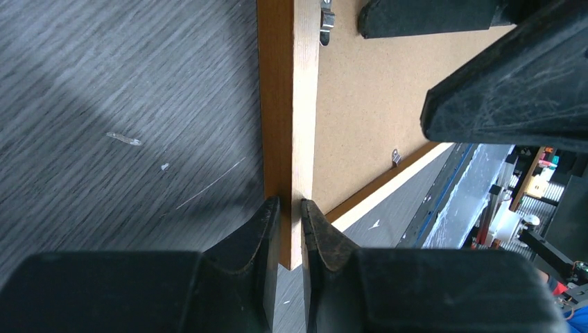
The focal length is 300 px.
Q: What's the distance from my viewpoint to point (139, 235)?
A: 112 millimeters.
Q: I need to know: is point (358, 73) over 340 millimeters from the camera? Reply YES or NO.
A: NO.
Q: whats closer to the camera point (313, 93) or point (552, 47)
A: Point (552, 47).
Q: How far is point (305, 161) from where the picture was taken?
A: 137 millimeters.
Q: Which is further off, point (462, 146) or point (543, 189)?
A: Point (543, 189).
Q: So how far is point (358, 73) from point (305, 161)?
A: 61 millimeters.
